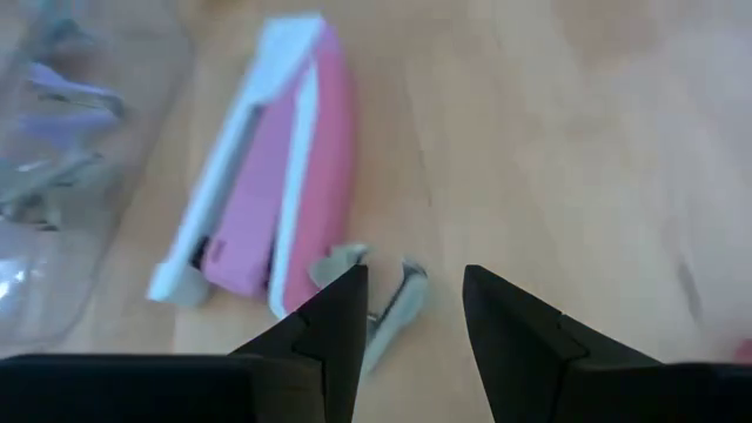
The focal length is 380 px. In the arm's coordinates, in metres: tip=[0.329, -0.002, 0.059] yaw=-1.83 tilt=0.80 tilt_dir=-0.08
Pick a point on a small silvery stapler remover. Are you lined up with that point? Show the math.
Small silvery stapler remover: pixel (389, 302)
Spot straight below the gripper: (431, 322)
Gap right in the image ≈ -0.018 m
Gap up in the image ≈ 0.009 m
Image right, in the arm's axes = (cos(yaw), sin(yaw)) = (cos(-1.83), sin(-1.83)) = (-0.256, -0.967)
Image up, in the arm's axes = (-sin(yaw), cos(yaw)) = (0.967, -0.256)
Move = gap right * image right + gap up * image up = -0.018 * (-0.256, -0.967) + 0.009 * (0.967, -0.256) = (0.013, 0.015) m
Target = tip + move = (0.329, -0.002) + (0.013, 0.015) = (0.342, 0.013) m
Distance to move = sqrt(0.013^2 + 0.015^2) = 0.01985 m
Lined up (within 0.02 m)? 0.01985 < 0.02, so yes
